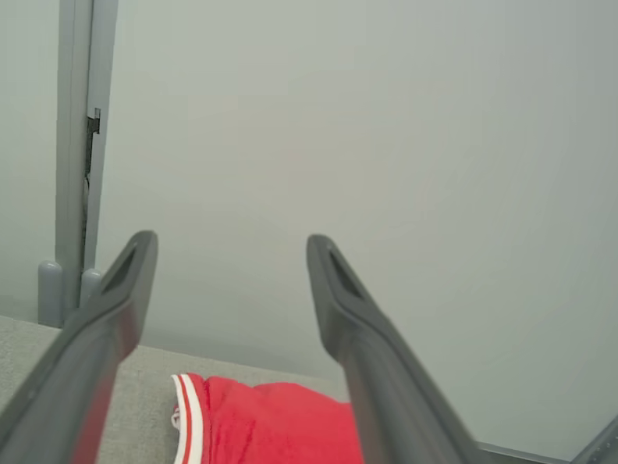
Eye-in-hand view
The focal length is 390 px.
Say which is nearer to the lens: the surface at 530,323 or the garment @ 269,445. the garment @ 269,445
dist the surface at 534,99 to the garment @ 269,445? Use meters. ~0.517 m
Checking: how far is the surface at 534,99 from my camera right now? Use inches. Roughly 20.9 in.
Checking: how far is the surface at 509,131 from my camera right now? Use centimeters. Depth: 54.6 cm.
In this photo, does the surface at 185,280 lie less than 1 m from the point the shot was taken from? yes
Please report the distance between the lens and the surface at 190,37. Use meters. About 0.437 m from the camera.
